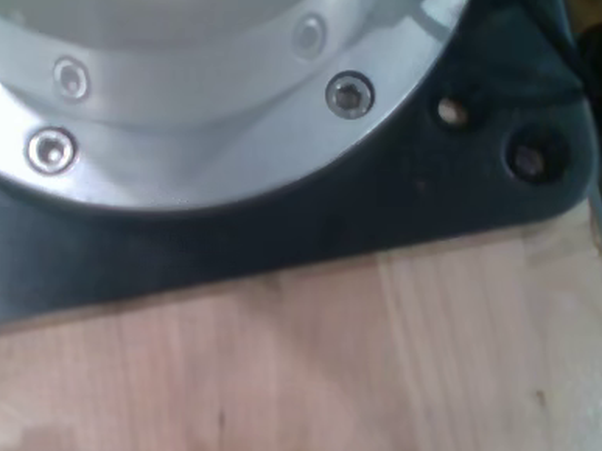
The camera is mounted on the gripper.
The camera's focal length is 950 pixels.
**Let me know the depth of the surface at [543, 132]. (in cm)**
I'd estimate 18.2 cm.

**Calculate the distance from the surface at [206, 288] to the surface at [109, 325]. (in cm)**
Just about 1.9 cm.

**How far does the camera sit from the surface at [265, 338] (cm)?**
I'd say 17.5 cm.

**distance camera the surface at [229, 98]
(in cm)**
16.2 cm.

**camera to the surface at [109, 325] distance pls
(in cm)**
17.4 cm or so.

